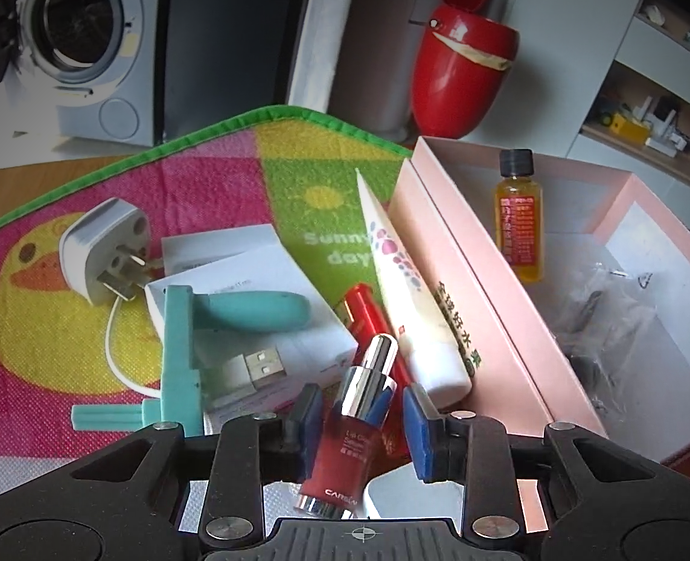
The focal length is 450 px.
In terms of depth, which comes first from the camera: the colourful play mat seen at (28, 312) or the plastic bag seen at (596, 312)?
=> The colourful play mat.
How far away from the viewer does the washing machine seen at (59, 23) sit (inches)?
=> ~39.1 in.
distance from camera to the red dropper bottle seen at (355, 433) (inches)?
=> ~5.8 in.
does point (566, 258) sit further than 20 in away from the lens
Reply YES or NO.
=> NO.
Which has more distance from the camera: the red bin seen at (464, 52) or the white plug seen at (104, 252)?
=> The red bin.
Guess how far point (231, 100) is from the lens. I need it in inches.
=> ~44.5 in.
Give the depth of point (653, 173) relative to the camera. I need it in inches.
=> ~62.2 in.
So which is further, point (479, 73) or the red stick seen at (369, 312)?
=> Point (479, 73).
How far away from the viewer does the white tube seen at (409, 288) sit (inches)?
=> ~8.1 in.
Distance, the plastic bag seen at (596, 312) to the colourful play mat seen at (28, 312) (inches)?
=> ~12.4 in.
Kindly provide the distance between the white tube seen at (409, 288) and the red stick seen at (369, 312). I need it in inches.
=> ~0.8 in.
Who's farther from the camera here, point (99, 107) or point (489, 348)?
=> Point (99, 107).
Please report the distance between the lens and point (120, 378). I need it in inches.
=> ~6.7 in.
